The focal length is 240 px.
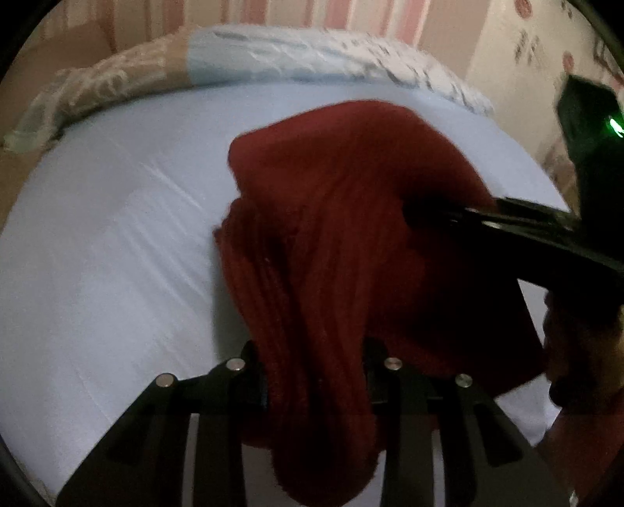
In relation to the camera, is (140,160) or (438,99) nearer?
(140,160)

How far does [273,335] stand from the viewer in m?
0.09

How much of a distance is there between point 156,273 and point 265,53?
0.66 metres

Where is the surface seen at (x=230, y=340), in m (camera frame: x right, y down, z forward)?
(-0.068, 0.069, 0.182)

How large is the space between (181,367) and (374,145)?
0.21 m

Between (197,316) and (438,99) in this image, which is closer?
(197,316)

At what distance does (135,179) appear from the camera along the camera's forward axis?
27.6 cm

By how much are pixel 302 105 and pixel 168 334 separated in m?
0.50

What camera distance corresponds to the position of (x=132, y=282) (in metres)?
0.19

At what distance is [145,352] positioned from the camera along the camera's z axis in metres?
0.16

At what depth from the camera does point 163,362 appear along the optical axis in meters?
0.16

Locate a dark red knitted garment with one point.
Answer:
(343, 218)

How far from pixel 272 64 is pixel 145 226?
0.58 metres

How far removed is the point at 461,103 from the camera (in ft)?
2.24

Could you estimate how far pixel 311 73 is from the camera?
21.81 inches

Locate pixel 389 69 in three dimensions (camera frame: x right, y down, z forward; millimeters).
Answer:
(246, -604, 570)

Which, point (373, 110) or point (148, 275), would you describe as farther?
point (148, 275)

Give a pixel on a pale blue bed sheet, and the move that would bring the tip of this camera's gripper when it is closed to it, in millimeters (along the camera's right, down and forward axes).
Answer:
(109, 242), offset (-246, -52, 82)

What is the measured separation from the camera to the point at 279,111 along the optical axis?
0.42 meters
